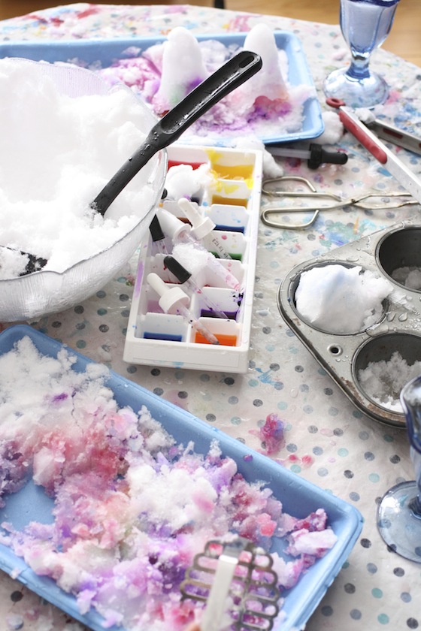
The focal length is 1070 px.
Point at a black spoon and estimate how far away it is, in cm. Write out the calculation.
Position in the image: (180, 121)
Endpoints: (90, 206), (254, 53)
Apparent size = sqrt((254 - 90)^2 + (206 - 53)^2) = 224 px
Real size: about 21.4 cm
Depth = focal length * real size / apparent size = 1070 * 21.4 / 224 = 102.2 cm
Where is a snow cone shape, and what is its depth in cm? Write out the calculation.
Position in the image: (267, 73)
Endpoints: (250, 109), (266, 25)
Apparent size = sqrt((266 - 250)^2 + (109 - 25)^2) = 86 px
Real size: about 10.2 cm
Depth = focal length * real size / apparent size = 1070 * 10.2 / 86 = 126.9 cm
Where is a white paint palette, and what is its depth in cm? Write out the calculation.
Position in the image: (211, 280)
Endpoints: (180, 363), (234, 149)
Apparent size = sqrt((234 - 180)^2 + (363 - 149)^2) = 221 px
Real size: about 22.0 cm
Depth = focal length * real size / apparent size = 1070 * 22.0 / 221 = 106.5 cm
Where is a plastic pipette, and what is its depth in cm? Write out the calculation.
Position in the image: (186, 237)
Endpoints: (158, 210), (240, 289)
Apparent size = sqrt((240 - 158)^2 + (289 - 210)^2) = 114 px
Real size: about 11.4 cm
Depth = focal length * real size / apparent size = 1070 * 11.4 / 114 = 107.0 cm
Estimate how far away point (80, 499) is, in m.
0.910
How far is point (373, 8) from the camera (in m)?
1.235
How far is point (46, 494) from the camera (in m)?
0.928
